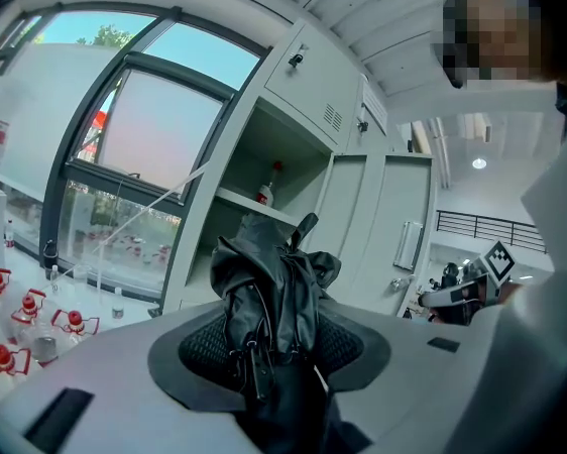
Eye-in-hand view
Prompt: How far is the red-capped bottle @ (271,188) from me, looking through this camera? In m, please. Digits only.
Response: 0.628

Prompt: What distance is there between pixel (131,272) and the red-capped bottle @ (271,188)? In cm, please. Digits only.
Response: 141.5

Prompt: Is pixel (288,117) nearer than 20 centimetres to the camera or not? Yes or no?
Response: No

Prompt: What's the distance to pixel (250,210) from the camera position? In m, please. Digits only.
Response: 0.399

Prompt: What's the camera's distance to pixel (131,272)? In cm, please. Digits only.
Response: 92.7

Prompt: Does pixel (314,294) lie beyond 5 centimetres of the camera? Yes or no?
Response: Yes

